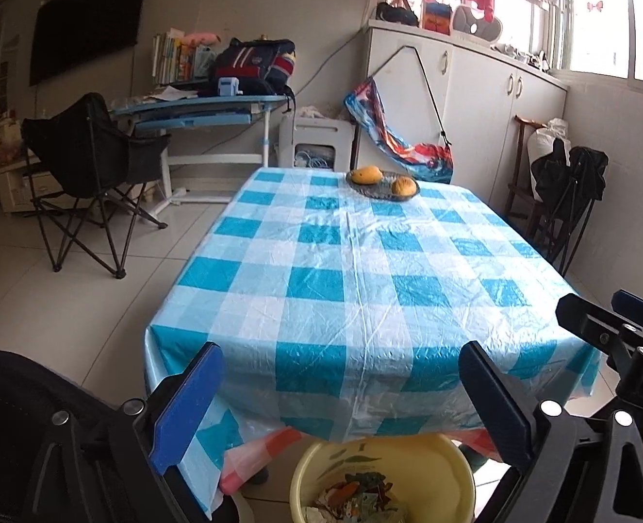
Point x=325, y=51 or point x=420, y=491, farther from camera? point x=325, y=51
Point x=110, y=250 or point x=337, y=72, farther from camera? point x=337, y=72
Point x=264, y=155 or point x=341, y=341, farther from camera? point x=264, y=155
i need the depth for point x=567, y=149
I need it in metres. 0.987 meters
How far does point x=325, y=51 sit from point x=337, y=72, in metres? 0.137 meters
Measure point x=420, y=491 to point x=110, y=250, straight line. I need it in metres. 1.369 meters
